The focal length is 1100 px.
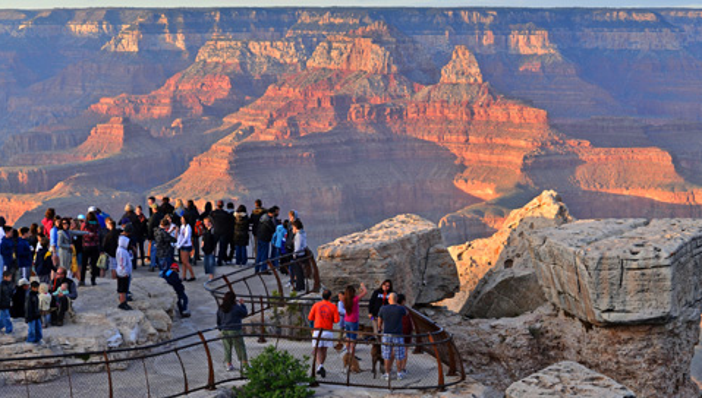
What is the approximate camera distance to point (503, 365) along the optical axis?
21.4 metres

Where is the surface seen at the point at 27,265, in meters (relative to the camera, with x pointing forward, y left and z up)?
(23.47, 6.76, -1.40)

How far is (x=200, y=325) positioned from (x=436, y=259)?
525cm

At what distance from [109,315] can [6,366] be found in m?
2.94

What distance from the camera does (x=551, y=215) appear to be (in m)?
29.5

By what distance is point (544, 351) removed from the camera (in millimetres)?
21196

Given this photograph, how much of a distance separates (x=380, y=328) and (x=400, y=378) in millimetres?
1413

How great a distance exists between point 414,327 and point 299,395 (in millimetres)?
3581

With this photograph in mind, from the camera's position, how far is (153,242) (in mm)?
27750

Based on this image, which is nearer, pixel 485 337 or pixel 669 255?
pixel 669 255

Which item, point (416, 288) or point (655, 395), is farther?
point (416, 288)

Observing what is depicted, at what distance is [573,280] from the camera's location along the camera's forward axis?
19693 mm

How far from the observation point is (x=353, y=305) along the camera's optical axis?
19.1 meters

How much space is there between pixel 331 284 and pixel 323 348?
3.45 meters

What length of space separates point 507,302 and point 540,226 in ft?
14.3

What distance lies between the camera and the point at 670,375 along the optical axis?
64.2 feet

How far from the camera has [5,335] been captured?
64.3 ft

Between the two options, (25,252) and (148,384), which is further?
(25,252)

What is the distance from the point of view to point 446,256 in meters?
24.0

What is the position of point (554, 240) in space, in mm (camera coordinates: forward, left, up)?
(20146, -3759, -773)

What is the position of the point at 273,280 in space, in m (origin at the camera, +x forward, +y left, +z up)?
(26.05, 1.82, -1.92)
